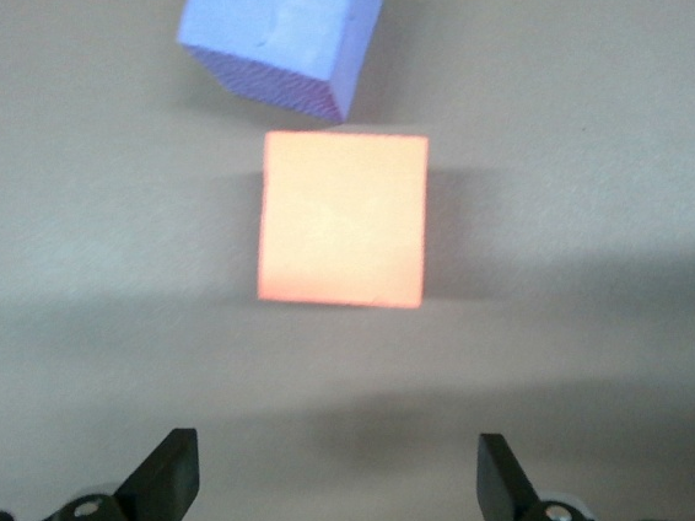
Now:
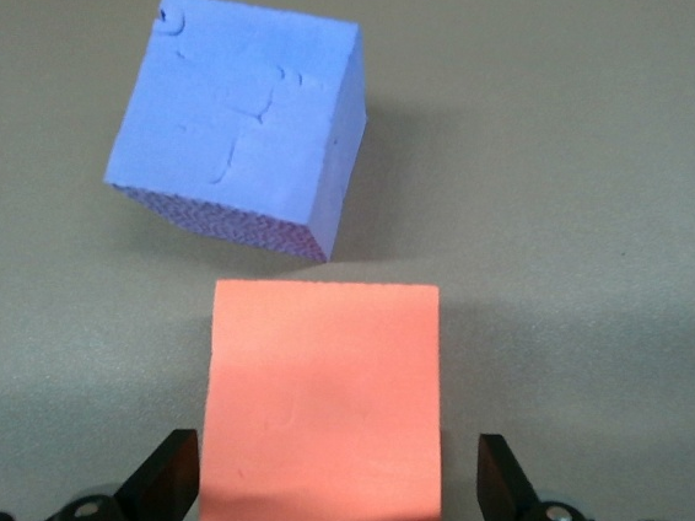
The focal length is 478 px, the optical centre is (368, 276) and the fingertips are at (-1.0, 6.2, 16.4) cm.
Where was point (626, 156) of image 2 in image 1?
[598, 45]
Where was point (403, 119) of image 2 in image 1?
[412, 3]
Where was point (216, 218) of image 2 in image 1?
[259, 76]
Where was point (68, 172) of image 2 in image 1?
[134, 39]
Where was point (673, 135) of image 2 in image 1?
[641, 28]
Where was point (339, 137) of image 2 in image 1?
[356, 14]
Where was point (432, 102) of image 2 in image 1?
out of view
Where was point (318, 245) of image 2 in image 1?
[336, 103]
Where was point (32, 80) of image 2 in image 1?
out of view
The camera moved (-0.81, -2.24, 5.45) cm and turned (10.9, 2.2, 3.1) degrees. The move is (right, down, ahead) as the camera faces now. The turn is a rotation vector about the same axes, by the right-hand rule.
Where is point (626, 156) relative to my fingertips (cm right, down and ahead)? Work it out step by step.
Same point in image 1: (598, 45)
Lens distortion: small
Without the rotation = (598, 45) rotated by (-10.9, -2.2, -3.1) degrees = (551, 141)
Disparity in x = 551 - 626 = -75 px
Pixels from centre = 551 - 368 = 183 px
Depth = (focal length * move right - pixels from centre * move ahead) / disparity = (478 * (-0.81) - 183 * 5.45) / (-75) = (-387.18 - 997.35) / (-75) = -1384.53 / (-75) = 18.5 cm
Right of the camera ≈ 10.2 cm
Down from the camera ≈ -4.7 cm
From the fingertips = (right, down, depth) - fingertips = (10.2, -4.7, 18.5) - (-1.0, 6.2, 16.4) = (11.2, -10.9, 2.1) cm
Between the fingers? no
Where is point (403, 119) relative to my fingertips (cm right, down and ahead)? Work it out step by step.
Same point in image 1: (412, 3)
Lens distortion: small
Without the rotation = (412, 3) rotated by (-10.9, -2.2, -3.1) degrees = (379, 112)
Disparity in x = 379 - 403 = -24 px
Pixels from centre = 379 - 368 = 11 px
Depth = (focal length * move right - pixels from centre * move ahead) / disparity = (478 * (-0.81) - 11 * 5.45) / (-24) = (-387.18 - 59.95) / (-24) = -447.13 / (-24) = 18.6 cm
Right of the camera = (x - centre x) * depth / focal length = (403 - 368) * 18.6 / 478 = 1.4 cm
Down from the camera = (y - centre y) * depth / focal length = (119 - 276) * 18.6 / 478 = -6.1 cm
From the fingertips = (right, down, depth) - fingertips = (1.4, -6.1, 18.6) - (-1.0, 6.2, 16.4) = (2.4, -12.3, 2.2) cm
Between the fingers? no
